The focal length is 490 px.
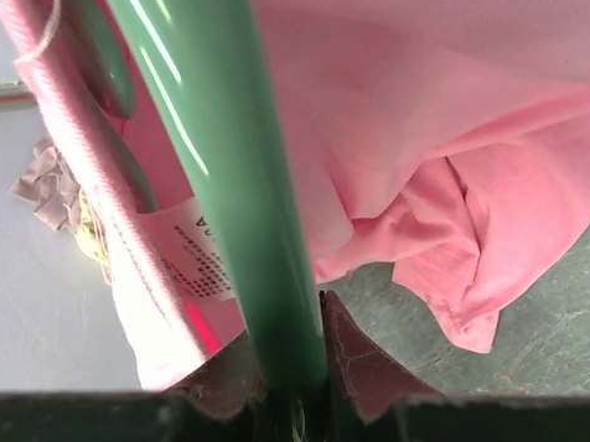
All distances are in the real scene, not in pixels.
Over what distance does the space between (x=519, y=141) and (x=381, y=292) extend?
7.65 inches

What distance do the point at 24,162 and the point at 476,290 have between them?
835mm

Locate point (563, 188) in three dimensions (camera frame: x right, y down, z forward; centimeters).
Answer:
(16.0, -1.9, 28.4)

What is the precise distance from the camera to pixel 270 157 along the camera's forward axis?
0.07 m

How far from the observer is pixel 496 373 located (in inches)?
14.28

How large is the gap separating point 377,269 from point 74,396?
40.9 cm

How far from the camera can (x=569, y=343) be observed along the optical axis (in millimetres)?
313

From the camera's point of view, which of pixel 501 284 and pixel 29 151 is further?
pixel 29 151

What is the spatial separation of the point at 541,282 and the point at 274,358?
29.1 centimetres

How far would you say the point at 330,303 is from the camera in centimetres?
13.2

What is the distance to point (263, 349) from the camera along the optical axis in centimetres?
8.3

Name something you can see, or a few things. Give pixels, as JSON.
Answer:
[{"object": "shirt", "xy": [471, 89]}, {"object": "mint-green hanger", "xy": [223, 140]}]

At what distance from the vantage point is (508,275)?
33.4 cm

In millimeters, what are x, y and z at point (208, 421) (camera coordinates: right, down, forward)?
(-7, 17, 41)

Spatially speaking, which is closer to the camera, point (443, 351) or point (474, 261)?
point (474, 261)

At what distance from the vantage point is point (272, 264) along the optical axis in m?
0.07

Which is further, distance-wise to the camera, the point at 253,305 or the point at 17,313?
the point at 17,313

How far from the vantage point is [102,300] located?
0.86 meters
